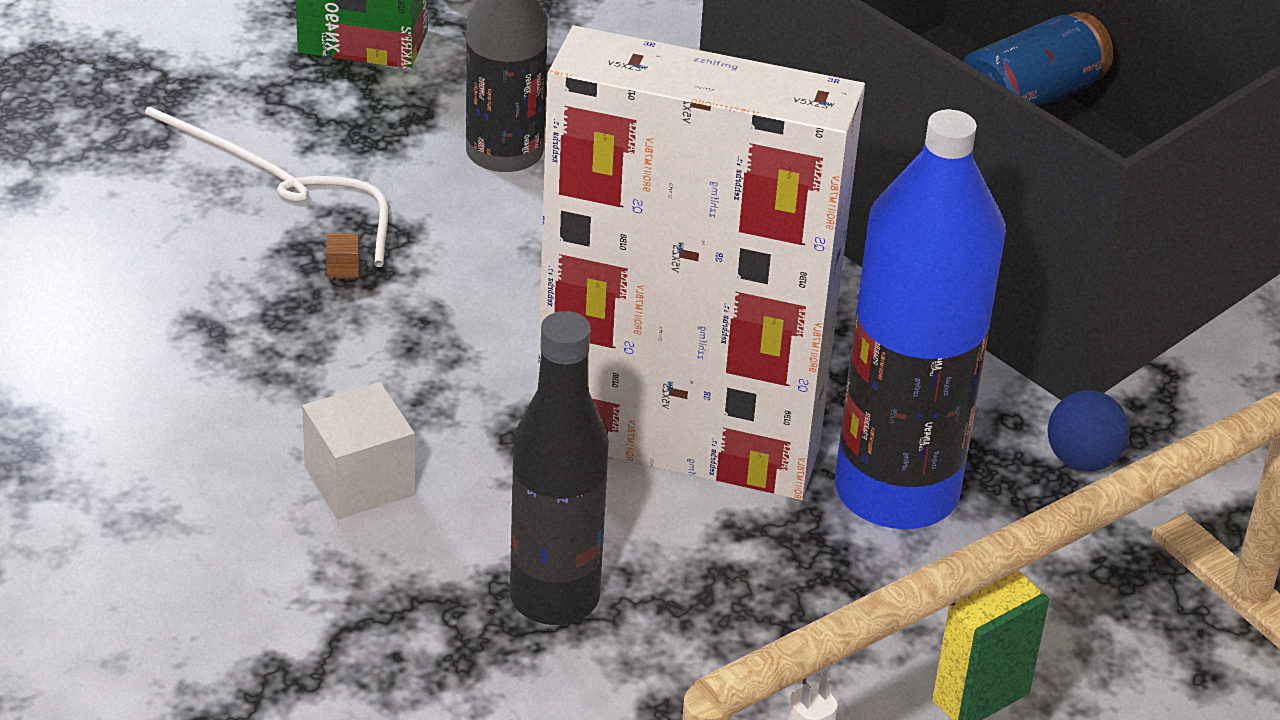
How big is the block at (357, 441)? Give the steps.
Actual size: about 8.0 cm
Endpoints: (342, 393), (377, 506)
Size in the image = sqrt((377 - 342)^2 + (506 - 393)^2) = 118 px
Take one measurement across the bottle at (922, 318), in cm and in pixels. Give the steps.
Actual size: about 8.6 cm
Endpoints: (857, 308), (988, 330)
Size in the image = sqrt((988 - 857)^2 + (330 - 308)^2) = 133 px
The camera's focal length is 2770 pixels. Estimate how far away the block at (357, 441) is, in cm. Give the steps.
Depth = focal length * actual size / size in the image = 2770 * 8.0 / 118 = 187.8 cm
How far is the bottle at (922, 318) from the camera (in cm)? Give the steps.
Depth = focal length * actual size / size in the image = 2770 * 8.6 / 133 = 179.1 cm
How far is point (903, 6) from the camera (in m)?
2.300
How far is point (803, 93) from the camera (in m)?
1.732
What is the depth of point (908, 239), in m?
1.744
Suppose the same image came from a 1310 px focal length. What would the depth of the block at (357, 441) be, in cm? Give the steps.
Depth = focal length * actual size / size in the image = 1310 * 8.0 / 118 = 88.8 cm
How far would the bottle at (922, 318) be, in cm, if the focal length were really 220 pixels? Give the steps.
Depth = focal length * actual size / size in the image = 220 * 8.6 / 133 = 14.2 cm
